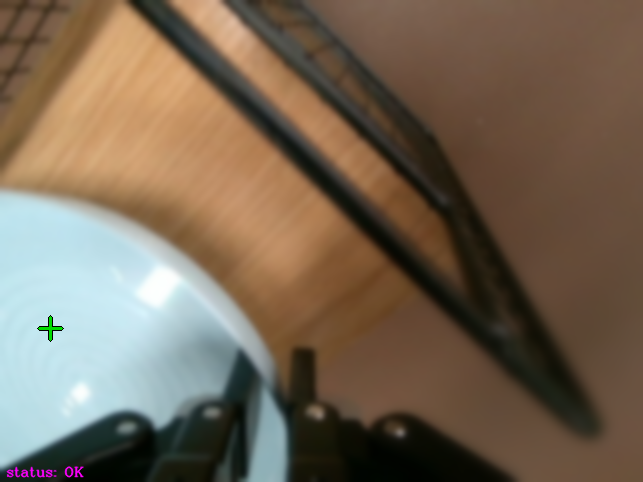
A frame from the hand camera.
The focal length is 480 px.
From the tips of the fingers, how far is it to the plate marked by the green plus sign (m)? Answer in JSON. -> {"value_m": 0.091}
